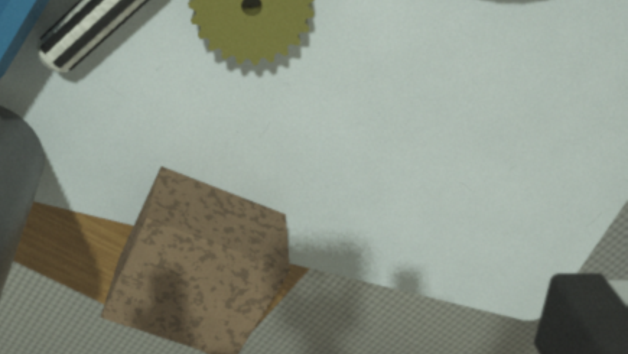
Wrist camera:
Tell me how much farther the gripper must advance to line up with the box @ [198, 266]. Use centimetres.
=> 13.4 centimetres
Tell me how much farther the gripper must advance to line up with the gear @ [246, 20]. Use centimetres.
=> 16.3 centimetres
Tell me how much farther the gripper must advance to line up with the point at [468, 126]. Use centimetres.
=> 18.0 centimetres
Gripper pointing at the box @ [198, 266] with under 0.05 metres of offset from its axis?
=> no
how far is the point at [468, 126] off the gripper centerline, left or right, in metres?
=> right 0.099 metres
